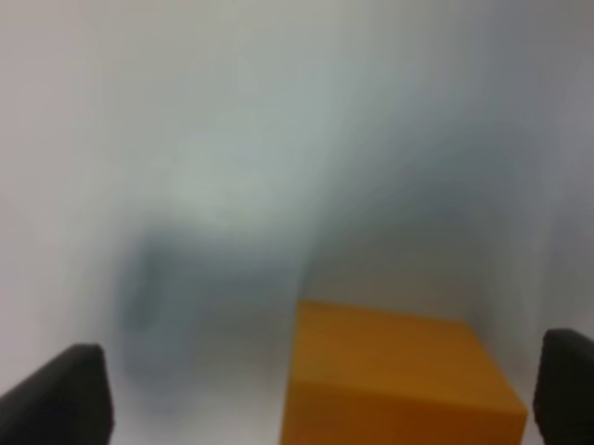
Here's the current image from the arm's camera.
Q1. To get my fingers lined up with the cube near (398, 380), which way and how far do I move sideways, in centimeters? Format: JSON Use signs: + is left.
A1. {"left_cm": -1.5}

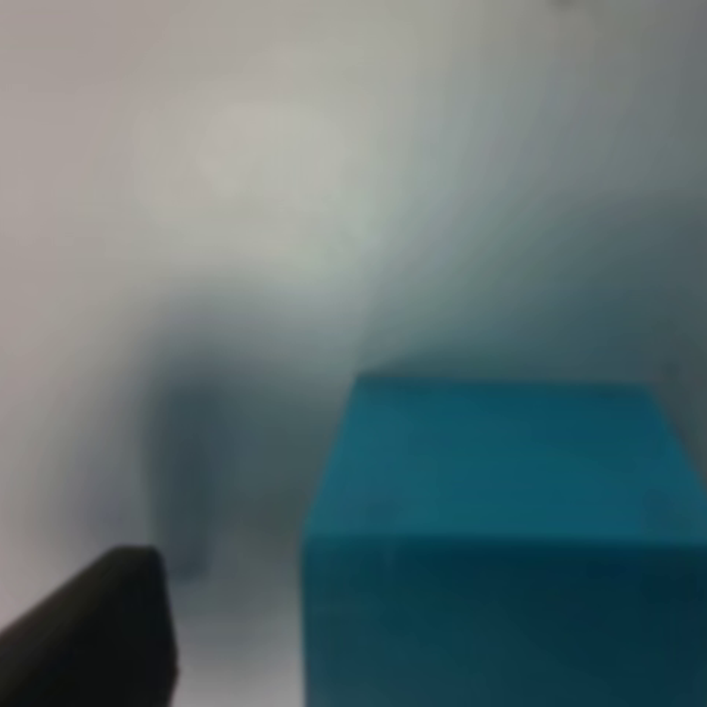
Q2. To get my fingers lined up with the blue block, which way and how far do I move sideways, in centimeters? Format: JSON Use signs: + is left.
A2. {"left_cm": -0.2}

